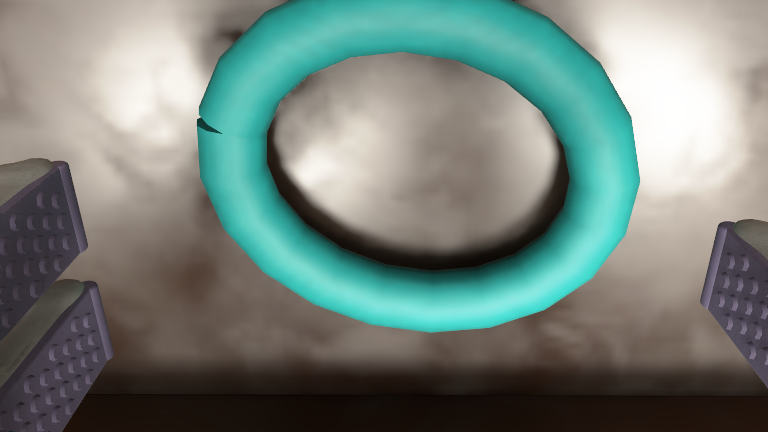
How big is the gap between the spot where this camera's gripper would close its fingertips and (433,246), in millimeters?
67

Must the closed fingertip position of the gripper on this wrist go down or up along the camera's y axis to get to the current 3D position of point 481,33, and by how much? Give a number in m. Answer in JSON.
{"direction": "up", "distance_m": 0.050}

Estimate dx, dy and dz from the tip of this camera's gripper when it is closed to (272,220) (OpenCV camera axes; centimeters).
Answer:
(-3.2, -0.8, 4.5)

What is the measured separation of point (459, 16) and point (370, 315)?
84 mm

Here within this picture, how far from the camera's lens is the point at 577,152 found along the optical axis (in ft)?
0.552

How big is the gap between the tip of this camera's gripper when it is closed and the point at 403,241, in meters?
0.065

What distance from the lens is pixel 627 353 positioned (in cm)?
21.4

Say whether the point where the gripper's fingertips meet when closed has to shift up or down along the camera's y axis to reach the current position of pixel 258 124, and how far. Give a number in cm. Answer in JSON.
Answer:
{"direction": "up", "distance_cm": 3.2}

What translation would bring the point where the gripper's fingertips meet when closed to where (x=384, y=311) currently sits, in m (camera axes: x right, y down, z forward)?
(-0.003, 0.018, 0.055)

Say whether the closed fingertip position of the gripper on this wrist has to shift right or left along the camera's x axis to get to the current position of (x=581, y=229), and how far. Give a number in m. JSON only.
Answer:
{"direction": "right", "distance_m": 0.049}

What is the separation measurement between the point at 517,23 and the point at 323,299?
89 mm

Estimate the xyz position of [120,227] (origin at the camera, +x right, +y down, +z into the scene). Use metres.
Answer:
(-0.077, 0.003, 0.197)

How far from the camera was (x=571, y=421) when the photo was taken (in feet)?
0.690

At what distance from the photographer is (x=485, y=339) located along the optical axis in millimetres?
213

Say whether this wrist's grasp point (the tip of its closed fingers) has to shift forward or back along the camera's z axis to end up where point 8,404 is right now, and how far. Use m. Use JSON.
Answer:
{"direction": "back", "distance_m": 0.026}

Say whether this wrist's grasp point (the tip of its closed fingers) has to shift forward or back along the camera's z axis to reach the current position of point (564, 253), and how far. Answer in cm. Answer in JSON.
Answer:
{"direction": "forward", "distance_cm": 4.7}

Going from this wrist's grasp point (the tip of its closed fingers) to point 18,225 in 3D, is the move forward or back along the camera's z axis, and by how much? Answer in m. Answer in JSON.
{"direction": "back", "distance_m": 0.025}

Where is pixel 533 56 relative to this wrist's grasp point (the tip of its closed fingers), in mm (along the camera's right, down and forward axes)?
(32, -46, 22)

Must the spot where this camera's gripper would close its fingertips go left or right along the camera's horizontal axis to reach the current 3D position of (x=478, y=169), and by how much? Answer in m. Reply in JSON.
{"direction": "right", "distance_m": 0.024}

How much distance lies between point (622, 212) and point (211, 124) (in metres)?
0.106
